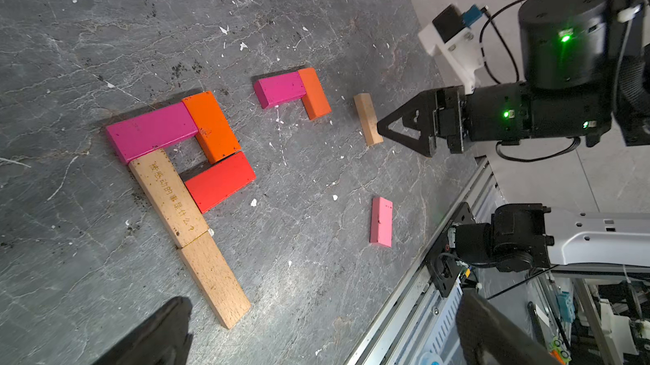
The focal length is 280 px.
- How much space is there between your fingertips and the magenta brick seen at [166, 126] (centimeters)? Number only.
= 20.0
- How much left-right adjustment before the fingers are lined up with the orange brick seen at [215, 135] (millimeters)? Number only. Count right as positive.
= -99
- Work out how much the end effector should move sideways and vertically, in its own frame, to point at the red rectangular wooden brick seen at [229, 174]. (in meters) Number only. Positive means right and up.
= [-0.087, -0.036]
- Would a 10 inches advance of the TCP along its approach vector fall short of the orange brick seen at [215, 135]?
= Nope
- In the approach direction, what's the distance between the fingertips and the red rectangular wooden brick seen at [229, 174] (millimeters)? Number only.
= 156
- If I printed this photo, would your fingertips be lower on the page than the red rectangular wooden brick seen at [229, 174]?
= Yep
